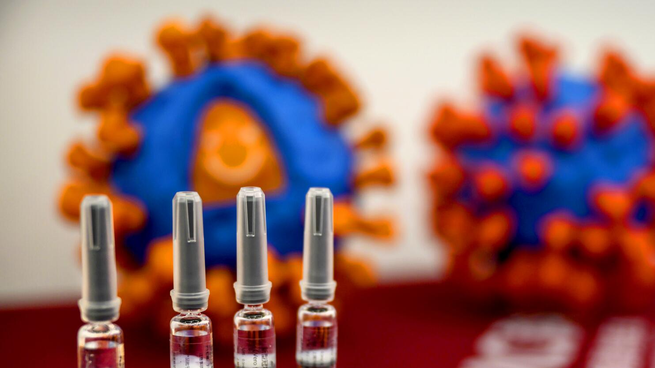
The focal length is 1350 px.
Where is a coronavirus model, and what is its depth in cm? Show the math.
Location: (221, 156)
Endpoints: (72, 167), (382, 148)
Size in pixels = sqrt((382 - 72)**2 + (167 - 148)**2) = 311 px
Real size ~ 9.3 cm
Depth = focal length * real size / size in pixels = 1350 * 9.3 / 311 = 40.4 cm
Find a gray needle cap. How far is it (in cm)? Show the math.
Location: (98, 260)
Endpoints: (94, 194), (100, 321)
Size in pixels = sqrt((100 - 94)**2 + (321 - 194)**2) = 127 px
Real size ~ 2.5 cm
Depth = focal length * real size / size in pixels = 1350 * 2.5 / 127 = 26.6 cm
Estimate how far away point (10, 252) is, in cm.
53.2
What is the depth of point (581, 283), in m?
0.467
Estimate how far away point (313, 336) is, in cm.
29.3
